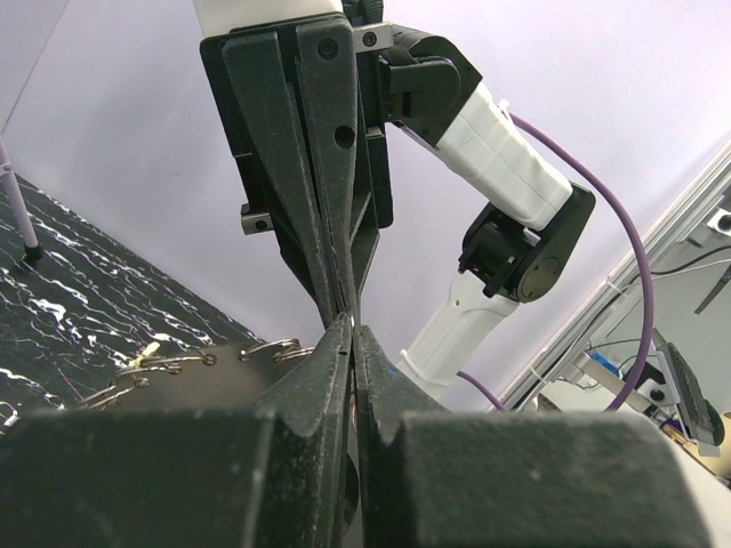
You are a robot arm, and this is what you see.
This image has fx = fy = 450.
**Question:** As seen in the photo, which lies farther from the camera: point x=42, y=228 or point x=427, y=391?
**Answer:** Point x=42, y=228

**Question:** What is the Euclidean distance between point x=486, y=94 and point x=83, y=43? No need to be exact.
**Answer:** 747 mm

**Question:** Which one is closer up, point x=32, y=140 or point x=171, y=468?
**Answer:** Point x=171, y=468

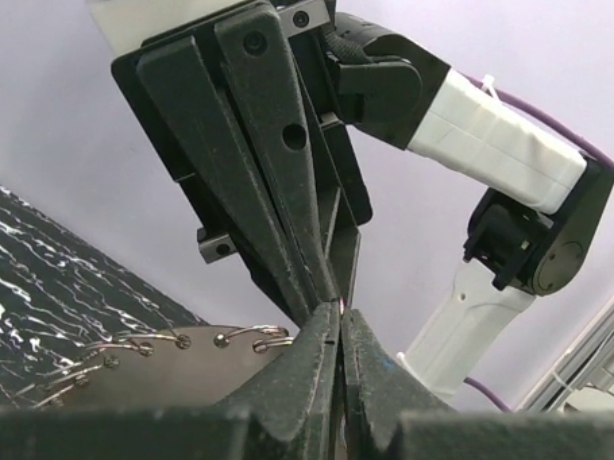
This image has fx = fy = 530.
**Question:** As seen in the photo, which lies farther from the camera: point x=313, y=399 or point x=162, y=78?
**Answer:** Point x=162, y=78

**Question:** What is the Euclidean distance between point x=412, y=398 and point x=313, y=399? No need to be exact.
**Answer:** 15 mm

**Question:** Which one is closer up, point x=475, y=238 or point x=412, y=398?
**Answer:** Point x=412, y=398

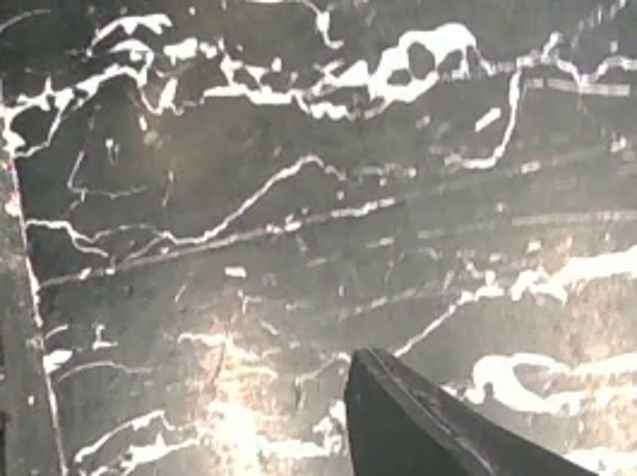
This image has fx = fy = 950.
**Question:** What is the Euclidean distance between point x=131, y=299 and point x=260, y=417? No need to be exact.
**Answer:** 73 mm

